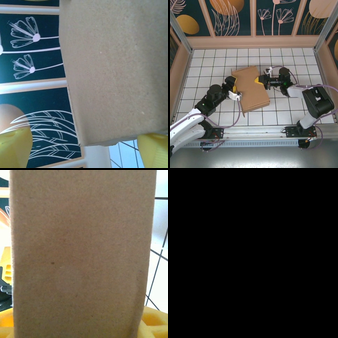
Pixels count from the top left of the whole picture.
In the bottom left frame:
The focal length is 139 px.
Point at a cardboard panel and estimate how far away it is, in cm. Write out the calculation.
Location: (82, 254)
Endpoints: (12, 254), (149, 254)
Size in pixels = 149 - 12 = 137 px
True size ≈ 5.3 cm
Depth = focal length * true size / size in pixels = 139 * 5.3 / 137 = 5.4 cm
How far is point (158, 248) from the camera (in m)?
0.267
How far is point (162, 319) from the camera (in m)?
0.072
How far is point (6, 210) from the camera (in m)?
0.635
